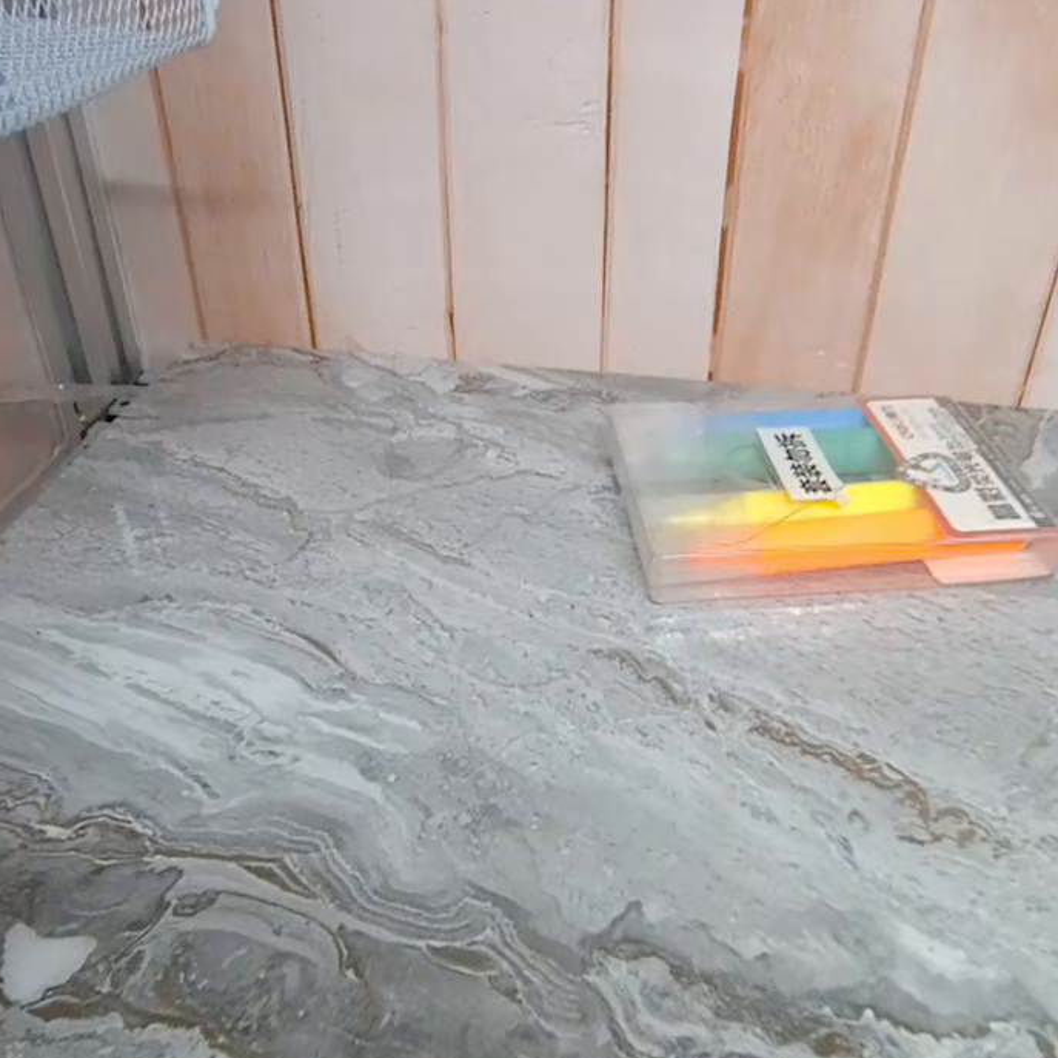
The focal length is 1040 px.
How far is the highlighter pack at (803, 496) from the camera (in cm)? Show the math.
Real span ≈ 13.4 cm
Opposite edges: (629, 504), (1018, 488)
Span in pixels = √((1018 - 629)² + (504 - 488)²) = 389 px
Depth = focal length · real span / span in pixels = 1040 · 13.4 / 389 = 35.8 cm
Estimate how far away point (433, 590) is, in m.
0.33
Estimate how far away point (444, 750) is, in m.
0.28
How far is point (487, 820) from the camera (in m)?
0.26
